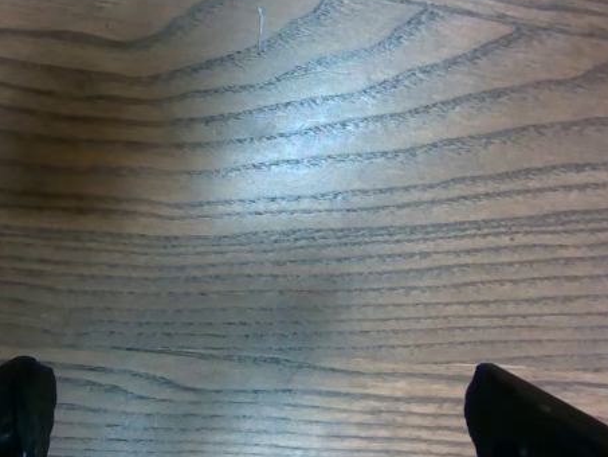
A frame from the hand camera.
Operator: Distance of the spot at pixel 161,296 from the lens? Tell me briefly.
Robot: The spot at pixel 161,296 sits about 0.140m away.
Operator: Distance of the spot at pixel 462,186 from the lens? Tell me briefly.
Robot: The spot at pixel 462,186 sits about 0.157m away.
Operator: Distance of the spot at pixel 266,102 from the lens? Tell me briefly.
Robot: The spot at pixel 266,102 sits about 0.136m away.
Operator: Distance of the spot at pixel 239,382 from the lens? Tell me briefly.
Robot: The spot at pixel 239,382 sits about 0.153m away.
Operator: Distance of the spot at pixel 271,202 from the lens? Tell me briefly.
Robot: The spot at pixel 271,202 sits about 0.143m away.
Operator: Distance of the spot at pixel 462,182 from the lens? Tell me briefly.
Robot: The spot at pixel 462,182 sits about 0.157m away.
